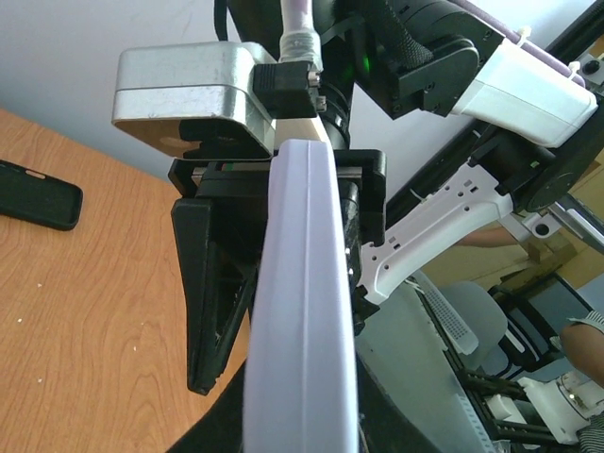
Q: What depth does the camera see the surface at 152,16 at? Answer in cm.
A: 52 centimetres
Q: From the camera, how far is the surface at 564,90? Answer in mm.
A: 301 millimetres
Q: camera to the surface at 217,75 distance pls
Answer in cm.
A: 11 centimetres
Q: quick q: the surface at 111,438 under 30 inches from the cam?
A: Yes
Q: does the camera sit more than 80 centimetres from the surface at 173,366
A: No
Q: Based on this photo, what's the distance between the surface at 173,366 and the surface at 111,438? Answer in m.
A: 0.09 metres
